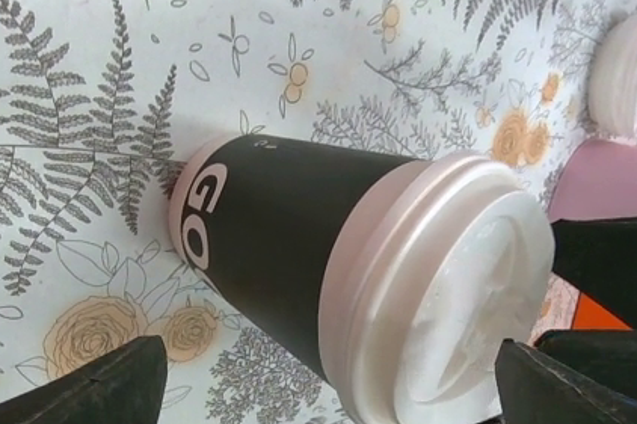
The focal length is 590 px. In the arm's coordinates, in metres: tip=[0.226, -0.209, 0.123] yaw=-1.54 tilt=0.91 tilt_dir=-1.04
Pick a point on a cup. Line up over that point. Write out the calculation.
Cup: at (390, 269)
Spot straight below the gripper: (331, 354)
Gap right in the image ≈ 0.013 m
Gap up in the image ≈ 0.023 m
Image right, in the arm's axes = (cos(yaw), sin(yaw)) = (cos(-1.54), sin(-1.54)) = (0.031, -1.000)
Image up, in the arm's axes = (-sin(yaw), cos(yaw)) = (1.000, 0.031)
Move = gap right · image right + gap up · image up = 0.013 · (0.031, -1.000) + 0.023 · (1.000, 0.031) = (0.023, -0.012) m
Goal = tip + move = (0.226, -0.209) + (0.023, -0.012) = (0.249, -0.221) m
Length of the move = √(0.023² + (-0.012)²) = 0.026 m
Lined up already (within 0.02 m)? 0.026 ≥ 0.02, so no
